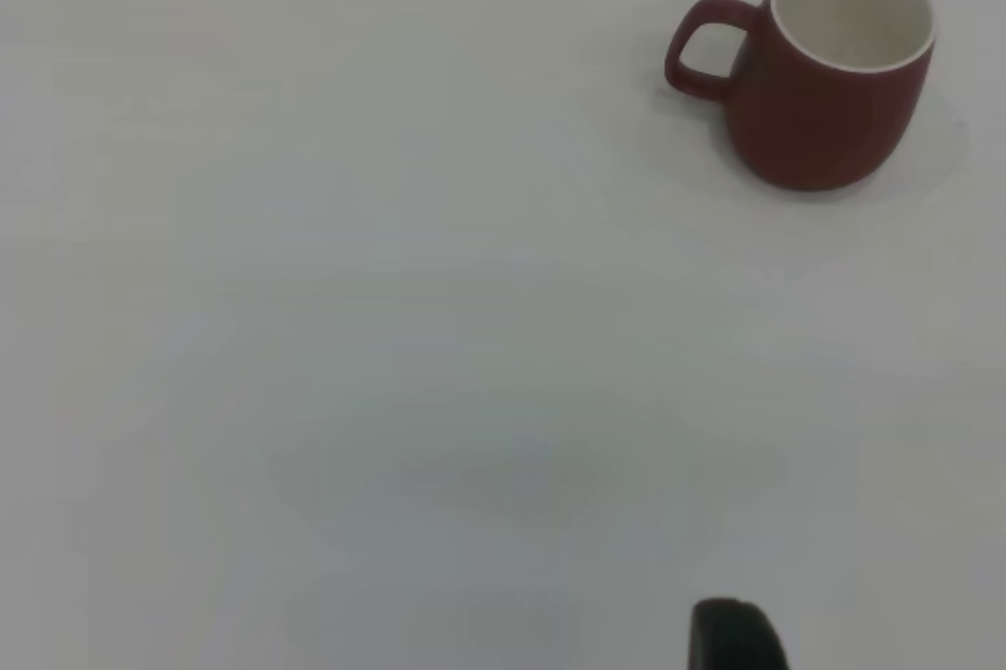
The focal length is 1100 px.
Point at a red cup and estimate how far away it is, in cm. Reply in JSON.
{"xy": [820, 94], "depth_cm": 50.6}
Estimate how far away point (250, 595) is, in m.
0.47
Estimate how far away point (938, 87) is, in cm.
62.5
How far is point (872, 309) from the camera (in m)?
0.56
